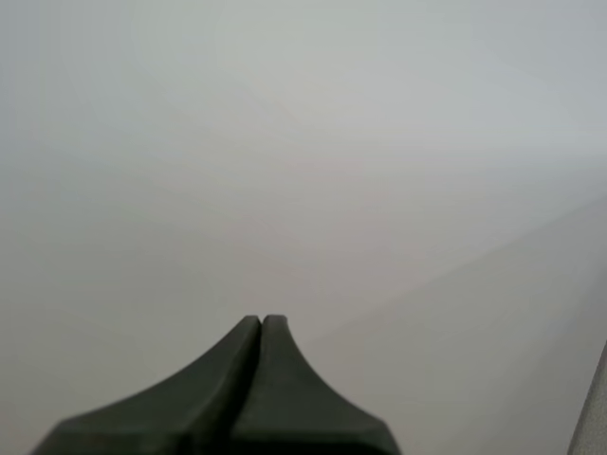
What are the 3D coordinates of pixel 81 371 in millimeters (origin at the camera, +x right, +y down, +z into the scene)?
(-249, 155, 403)

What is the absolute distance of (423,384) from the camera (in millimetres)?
427

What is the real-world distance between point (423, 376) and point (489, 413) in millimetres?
99

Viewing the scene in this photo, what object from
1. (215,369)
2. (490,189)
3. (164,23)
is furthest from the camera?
(490,189)

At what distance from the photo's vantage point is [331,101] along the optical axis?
36.2cm

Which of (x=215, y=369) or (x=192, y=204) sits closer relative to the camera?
(x=215, y=369)

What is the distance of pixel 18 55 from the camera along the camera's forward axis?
0.340 m

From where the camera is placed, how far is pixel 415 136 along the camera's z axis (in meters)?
0.373

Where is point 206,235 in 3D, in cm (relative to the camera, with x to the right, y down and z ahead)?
(-10.3, 0.4, 37.9)

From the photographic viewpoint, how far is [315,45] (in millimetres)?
351

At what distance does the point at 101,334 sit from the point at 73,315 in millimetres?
35

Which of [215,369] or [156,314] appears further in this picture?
[156,314]

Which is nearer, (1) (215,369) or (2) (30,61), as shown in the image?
(1) (215,369)

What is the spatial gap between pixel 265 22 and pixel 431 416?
469 millimetres

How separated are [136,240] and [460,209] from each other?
0.340 m

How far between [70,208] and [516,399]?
541 millimetres

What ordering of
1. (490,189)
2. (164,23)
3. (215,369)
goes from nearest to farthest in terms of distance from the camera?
(215,369) → (164,23) → (490,189)

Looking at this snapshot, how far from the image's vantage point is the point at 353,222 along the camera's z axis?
385 millimetres

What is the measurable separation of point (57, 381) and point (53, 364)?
0.021 metres

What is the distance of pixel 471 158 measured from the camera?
38.0 cm

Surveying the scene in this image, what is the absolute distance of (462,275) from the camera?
0.402 m

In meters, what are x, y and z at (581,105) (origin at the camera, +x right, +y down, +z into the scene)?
(0.286, -0.130, 0.377)

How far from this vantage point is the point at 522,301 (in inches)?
16.20
